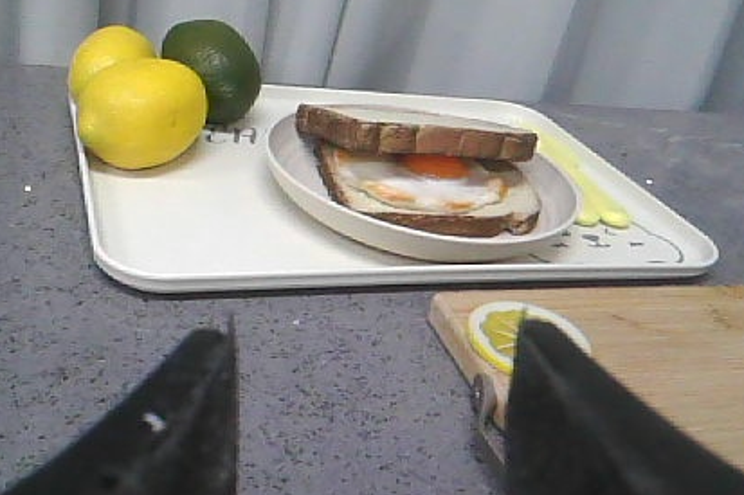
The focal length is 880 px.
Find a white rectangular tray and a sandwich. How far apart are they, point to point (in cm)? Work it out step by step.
White rectangular tray: pixel (206, 222), depth ≈ 48.5 cm
Sandwich: pixel (406, 168), depth ≈ 52.5 cm
Gap in the image plane ≈ 11.6 cm
Depth gap = 52.5 − 48.5 = 4.0 cm
Straight-line distance = √(gap in the image plane² + depth gap²) = √(11.6² + 4.0²) = 12.3 cm
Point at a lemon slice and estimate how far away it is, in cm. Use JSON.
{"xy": [494, 323], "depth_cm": 41.5}
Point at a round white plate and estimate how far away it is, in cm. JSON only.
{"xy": [508, 245], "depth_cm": 48.2}
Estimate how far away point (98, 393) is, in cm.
35.0
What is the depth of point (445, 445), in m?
0.361
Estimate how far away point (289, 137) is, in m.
0.573
